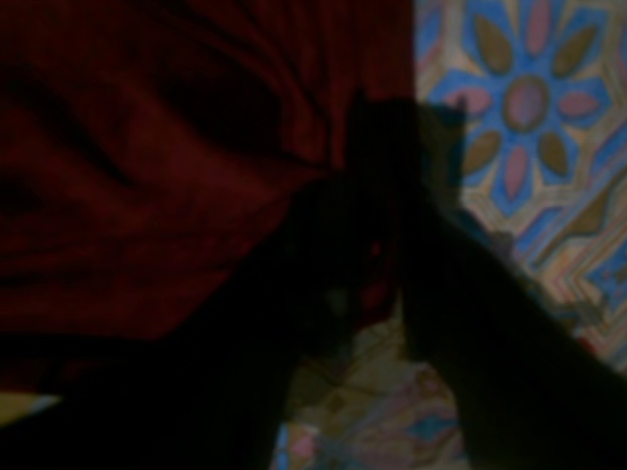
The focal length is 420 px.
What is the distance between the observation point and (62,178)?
0.348 feet

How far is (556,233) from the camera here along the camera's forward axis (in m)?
0.14

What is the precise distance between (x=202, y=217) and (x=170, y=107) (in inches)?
1.07

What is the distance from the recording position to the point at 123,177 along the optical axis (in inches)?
4.22

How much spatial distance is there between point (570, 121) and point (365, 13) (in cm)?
8.2

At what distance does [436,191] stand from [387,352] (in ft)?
0.20

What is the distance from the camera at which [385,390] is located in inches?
6.18

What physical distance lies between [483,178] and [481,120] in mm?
19

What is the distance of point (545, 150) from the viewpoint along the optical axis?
0.13 m

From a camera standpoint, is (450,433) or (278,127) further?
(450,433)

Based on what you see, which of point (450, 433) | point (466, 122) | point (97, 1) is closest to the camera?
point (97, 1)

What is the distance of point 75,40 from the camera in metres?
0.10

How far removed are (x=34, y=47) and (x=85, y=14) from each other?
0.52 inches

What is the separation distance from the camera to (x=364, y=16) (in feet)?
0.33

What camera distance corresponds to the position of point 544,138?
0.13 m

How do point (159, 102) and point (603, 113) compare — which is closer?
point (159, 102)

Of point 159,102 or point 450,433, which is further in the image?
point 450,433

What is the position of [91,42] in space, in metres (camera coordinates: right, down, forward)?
(-0.048, -0.042, 0.099)

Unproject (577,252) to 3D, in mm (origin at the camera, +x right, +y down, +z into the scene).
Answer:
(103, 7, 149)

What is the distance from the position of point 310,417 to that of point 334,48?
0.13 metres

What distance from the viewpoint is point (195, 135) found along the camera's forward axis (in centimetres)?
10.5

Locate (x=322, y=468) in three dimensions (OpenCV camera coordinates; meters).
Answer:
(0.004, 0.094, 0.166)

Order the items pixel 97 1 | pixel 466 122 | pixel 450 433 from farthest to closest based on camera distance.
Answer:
pixel 450 433 > pixel 466 122 > pixel 97 1
